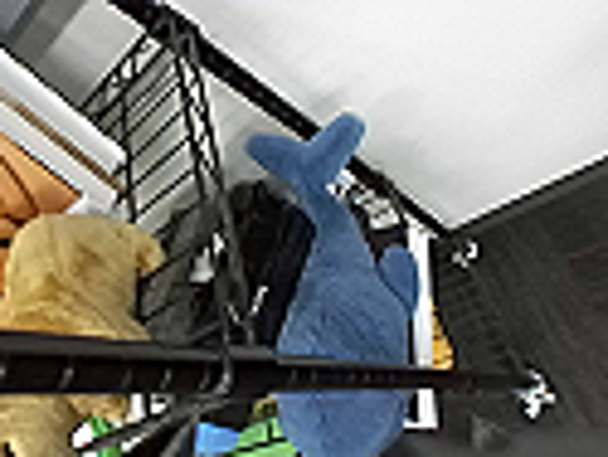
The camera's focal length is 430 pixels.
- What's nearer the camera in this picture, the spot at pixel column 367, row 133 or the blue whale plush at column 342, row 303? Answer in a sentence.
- Of the spot at pixel column 367, row 133 and the blue whale plush at column 342, row 303, the shallower in depth is the blue whale plush at column 342, row 303.
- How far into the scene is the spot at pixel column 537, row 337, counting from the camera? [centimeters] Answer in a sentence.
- The estimated depth of the spot at pixel column 537, row 337 from the camera is 100.8 centimeters.
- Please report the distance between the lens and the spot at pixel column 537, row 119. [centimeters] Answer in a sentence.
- Relative to the camera, the spot at pixel column 537, row 119 sits at a depth of 78.9 centimeters.
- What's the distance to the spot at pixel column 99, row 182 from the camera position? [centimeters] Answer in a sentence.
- The spot at pixel column 99, row 182 lies at roughly 34.7 centimeters from the camera.
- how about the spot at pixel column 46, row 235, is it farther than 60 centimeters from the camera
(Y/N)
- N
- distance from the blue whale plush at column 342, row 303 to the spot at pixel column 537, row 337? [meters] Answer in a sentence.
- A string stretched from the blue whale plush at column 342, row 303 to the spot at pixel column 537, row 337 would measure 0.730 meters.
